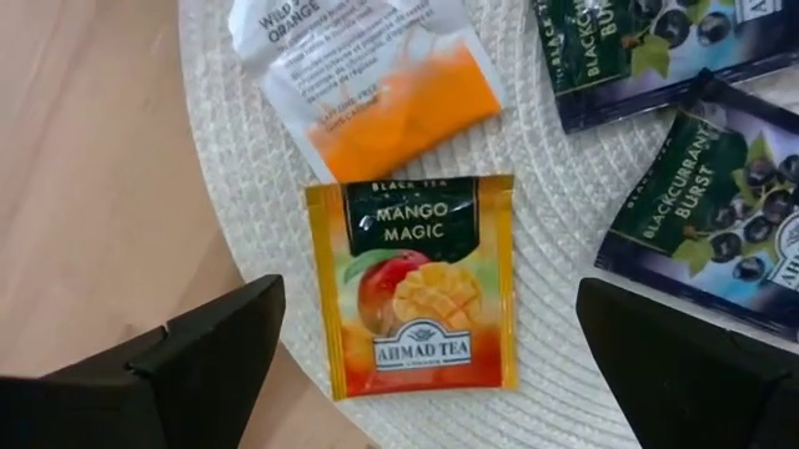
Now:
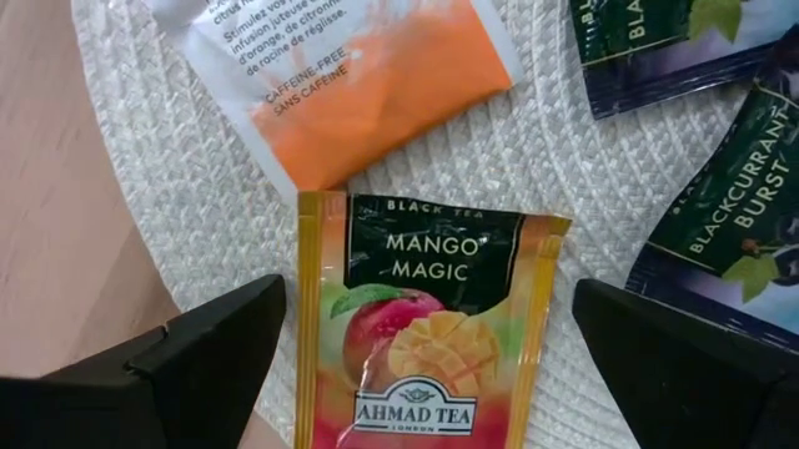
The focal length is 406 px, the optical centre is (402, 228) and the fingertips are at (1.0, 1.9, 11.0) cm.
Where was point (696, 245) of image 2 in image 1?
[647, 231]
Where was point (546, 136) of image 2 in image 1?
[527, 147]
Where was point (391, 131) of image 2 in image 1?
[411, 143]
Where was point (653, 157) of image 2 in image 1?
[610, 163]
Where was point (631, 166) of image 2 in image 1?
[593, 170]
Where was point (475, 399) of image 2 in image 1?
[468, 332]
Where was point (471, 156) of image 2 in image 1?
[471, 163]
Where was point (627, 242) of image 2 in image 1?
[593, 229]
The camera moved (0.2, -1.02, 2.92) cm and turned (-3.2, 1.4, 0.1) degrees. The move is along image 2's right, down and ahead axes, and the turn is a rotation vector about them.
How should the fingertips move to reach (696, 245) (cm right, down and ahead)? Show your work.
Match in image 1: (647, 231)
Lens distortion: small
With the camera's turn undone = (647, 231) rotated by (3.2, -1.4, -0.1) degrees = (634, 208)
Parallax in x = 634 − 696 = -62 px
Pixels from centre = 634 − 402 = 232 px
Depth = (focal length × move right − pixels from centre × move ahead) ÷ parallax = (406 × 0.2 − 232 × 2.92) ÷ (-62) = (81.2 − 677.44) ÷ (-62) = -596.24 ÷ (-62) = 9.6 cm
Right of the camera = (x − centre x) × depth ÷ focal length = (696 − 402) × 9.6 ÷ 406 = 7.0 cm
Down from the camera = (y − centre y) × depth ÷ focal length = (245 − 228) × 9.6 ÷ 406 = 0.4 cm
From the fingertips = (right, down, depth) − fingertips = (7.0, 0.4, 9.6) − (1.0, 1.9, 11.0) = (6.0, -1.5, -1.4) cm
Between the fingers? no
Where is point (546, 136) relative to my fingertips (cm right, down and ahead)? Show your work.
Match in image 1: (527, 147)
Lens distortion: small
With the camera's turn undone = (527, 147) rotated by (3.2, -1.4, -0.1) degrees = (518, 124)
Parallax in x = 518 − 546 = -28 px
Pixels from centre = 518 − 402 = 116 px
Depth = (focal length × move right − pixels from centre × move ahead) ÷ parallax = (406 × 0.2 − 116 × 2.92) ÷ (-28) = (81.2 − 338.72) ÷ (-28) = -257.52 ÷ (-28) = 9.2 cm
Right of the camera = (x − centre x) × depth ÷ focal length = (546 − 402) × 9.2 ÷ 406 = 3.3 cm
Down from the camera = (y − centre y) × depth ÷ focal length = (136 − 228) × 9.2 ÷ 406 = -2.1 cm
From the fingertips = (right, down, depth) − fingertips = (3.3, -2.1, 9.2) − (1.0, 1.9, 11.0) = (2.3, -4.0, -1.8) cm
Between the fingers? no
